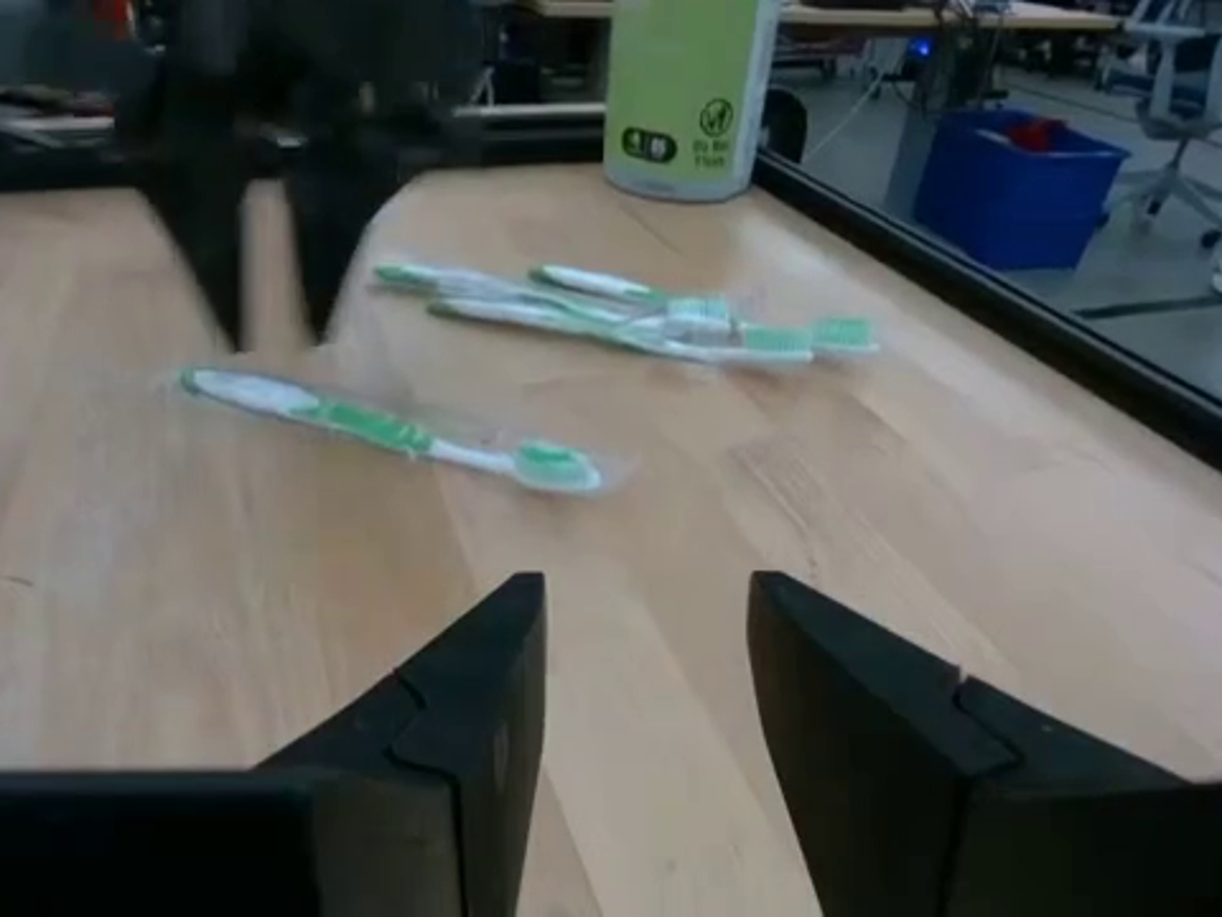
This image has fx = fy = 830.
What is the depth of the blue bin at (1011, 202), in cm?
255.0
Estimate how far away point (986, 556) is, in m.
0.28
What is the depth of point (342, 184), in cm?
30.8
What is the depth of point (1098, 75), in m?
3.42
